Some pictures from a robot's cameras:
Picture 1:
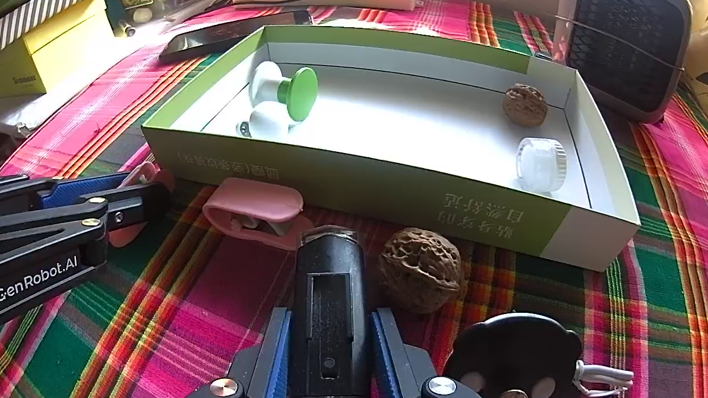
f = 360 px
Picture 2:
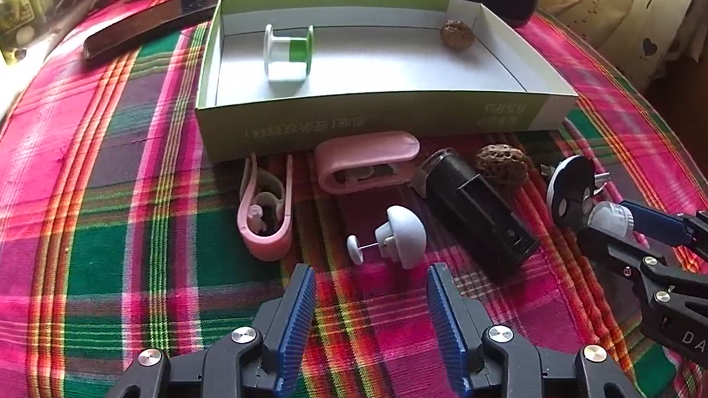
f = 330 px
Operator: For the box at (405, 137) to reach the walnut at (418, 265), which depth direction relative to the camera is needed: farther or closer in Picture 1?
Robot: closer
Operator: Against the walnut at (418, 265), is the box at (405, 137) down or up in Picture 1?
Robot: up
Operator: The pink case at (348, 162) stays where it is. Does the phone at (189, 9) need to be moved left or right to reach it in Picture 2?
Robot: right
